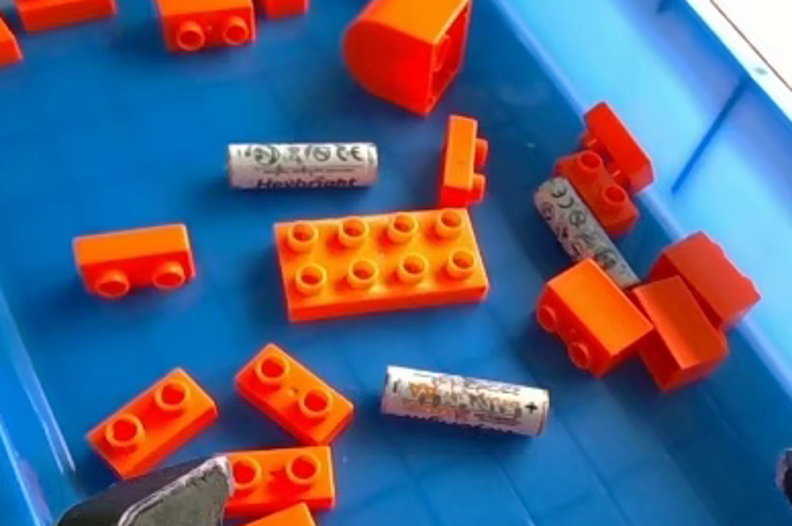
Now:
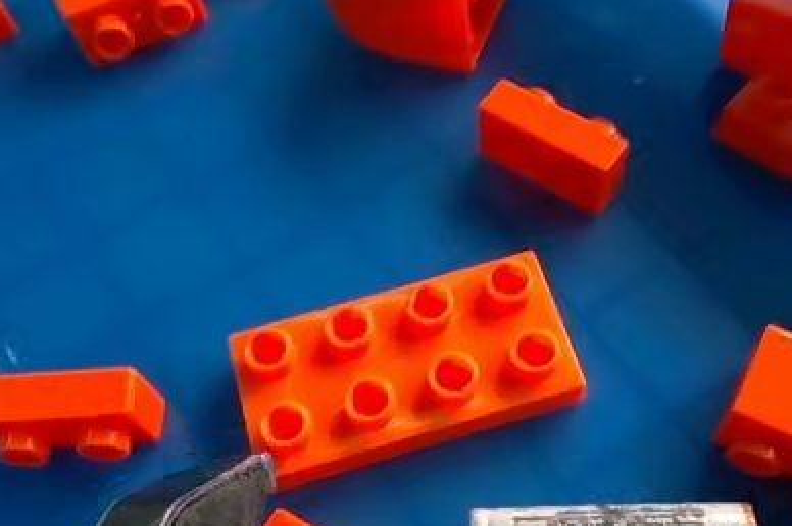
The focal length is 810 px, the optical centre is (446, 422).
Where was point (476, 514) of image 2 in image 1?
[391, 368]
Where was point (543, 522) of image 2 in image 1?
[429, 379]
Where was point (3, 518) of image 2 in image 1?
[85, 323]
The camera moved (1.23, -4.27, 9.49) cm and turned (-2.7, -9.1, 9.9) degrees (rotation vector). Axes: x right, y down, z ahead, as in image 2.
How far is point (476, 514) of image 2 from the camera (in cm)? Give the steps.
In image 1: (391, 368)
Lens distortion: small
Without the rotation = (391, 368) rotated by (2.7, 9.1, -9.9) degrees = (508, 329)
Disparity in y = 329 − 514 = -185 px
Pixels from centre = 329 − 422 = -93 px
Depth = (focal length × move down − pixels from centre × move ahead) ÷ disparity = (810 × (-4.27) − (-93) × 9.49) ÷ (-185) = (-3458.7 − (-882.57)) ÷ (-185) = -2576.13 ÷ (-185) = 13.9 cm
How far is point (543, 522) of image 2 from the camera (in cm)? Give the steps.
In image 1: (429, 379)
Lens distortion: small
Without the rotation = (429, 379) rotated by (2.7, 9.1, -9.9) degrees = (547, 333)
Disparity in y = 333 − 522 = -189 px
Pixels from centre = 333 − 422 = -89 px
Depth = (focal length × move down − pixels from centre × move ahead) ÷ disparity = (810 × (-4.27) − (-89) × 9.49) ÷ (-189) = (-3458.7 − (-844.61)) ÷ (-189) = -2614.09 ÷ (-189) = 13.8 cm
